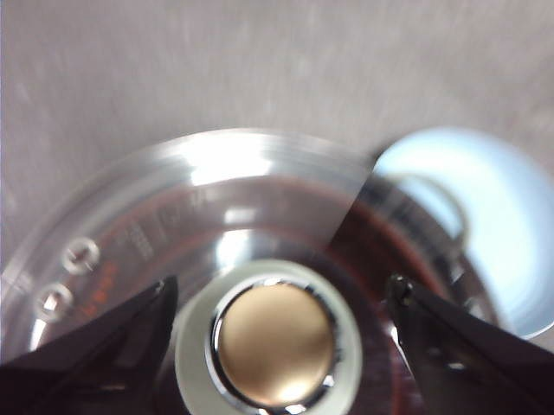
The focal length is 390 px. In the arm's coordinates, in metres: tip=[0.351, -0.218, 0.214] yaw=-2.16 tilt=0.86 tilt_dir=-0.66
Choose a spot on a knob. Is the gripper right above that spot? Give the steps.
Knob: at (273, 341)
Where the gripper would land: (281, 292)
Offset right in the picture ~ -0.003 m
Offset up in the picture ~ -0.017 m
Picture right, in the arm's axes = (cos(yaw), sin(yaw)) = (cos(-2.16), sin(-2.16)) = (-0.556, -0.831)
Picture up, in the arm's axes = (-sin(yaw), cos(yaw)) = (0.831, -0.556)
Move = offset right * picture right + offset up * picture up = -0.003 * (-0.556, -0.831) + (-0.017) * (0.831, -0.556) = (-0.012, 0.012) m
Target = tip + move = (0.351, -0.218) + (-0.012, 0.012) = (0.339, -0.206) m
Distance to move = sqrt((-0.012)**2 + 0.012**2) = 0.017 m
Lined up (within 0.02 m)? 0.017 < 0.02, so yes
